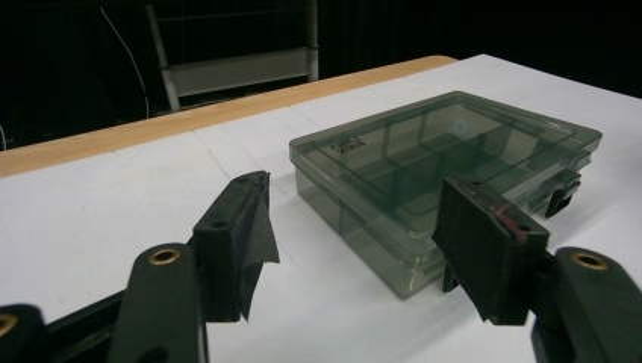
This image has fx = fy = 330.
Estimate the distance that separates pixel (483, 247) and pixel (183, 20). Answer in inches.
around 65.8 in
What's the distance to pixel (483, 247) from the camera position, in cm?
around 7.8 cm
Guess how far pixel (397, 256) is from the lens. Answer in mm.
around 175 mm
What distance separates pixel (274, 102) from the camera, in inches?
around 18.5 in
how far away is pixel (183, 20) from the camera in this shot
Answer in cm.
around 143.7 cm
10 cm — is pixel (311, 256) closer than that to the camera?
no
